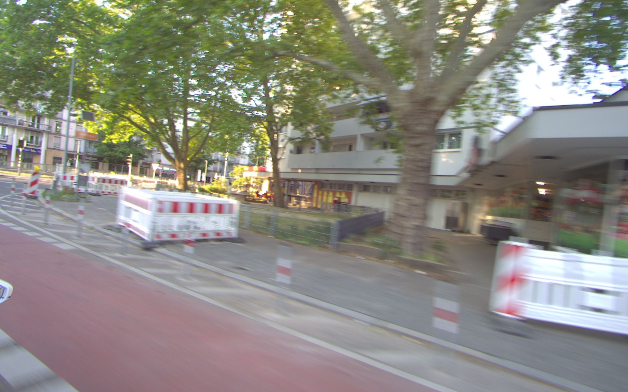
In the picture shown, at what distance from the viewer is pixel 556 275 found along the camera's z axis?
15.2ft

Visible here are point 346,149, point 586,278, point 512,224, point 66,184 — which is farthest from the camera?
point 346,149

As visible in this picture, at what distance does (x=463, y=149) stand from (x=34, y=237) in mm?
20491

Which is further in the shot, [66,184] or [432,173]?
[66,184]

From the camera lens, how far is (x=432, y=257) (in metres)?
7.49

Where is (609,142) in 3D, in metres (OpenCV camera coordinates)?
(5.32, -1.08, 5.84)

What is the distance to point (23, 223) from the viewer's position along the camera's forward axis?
8151 mm

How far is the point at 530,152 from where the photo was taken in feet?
24.2

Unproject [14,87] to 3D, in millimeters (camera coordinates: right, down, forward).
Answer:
(-22230, -8362, 23817)

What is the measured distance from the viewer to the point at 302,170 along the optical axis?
3341 cm

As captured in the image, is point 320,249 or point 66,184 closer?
point 320,249

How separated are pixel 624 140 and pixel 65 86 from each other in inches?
1099

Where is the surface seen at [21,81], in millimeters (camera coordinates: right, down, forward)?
(-21395, -8637, 23515)

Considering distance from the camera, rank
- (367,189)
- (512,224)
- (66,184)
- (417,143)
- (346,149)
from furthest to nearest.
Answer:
(346,149), (367,189), (66,184), (512,224), (417,143)

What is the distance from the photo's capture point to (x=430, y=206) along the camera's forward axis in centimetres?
804

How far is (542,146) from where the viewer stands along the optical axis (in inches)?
263

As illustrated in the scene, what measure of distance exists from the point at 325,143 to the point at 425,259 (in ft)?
82.1

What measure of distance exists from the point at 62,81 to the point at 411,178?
74.7 feet

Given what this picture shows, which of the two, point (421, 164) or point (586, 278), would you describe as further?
point (421, 164)

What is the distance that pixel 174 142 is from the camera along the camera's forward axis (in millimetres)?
27502

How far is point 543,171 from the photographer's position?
9.94 m

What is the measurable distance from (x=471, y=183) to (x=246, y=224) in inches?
464

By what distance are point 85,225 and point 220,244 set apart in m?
4.25
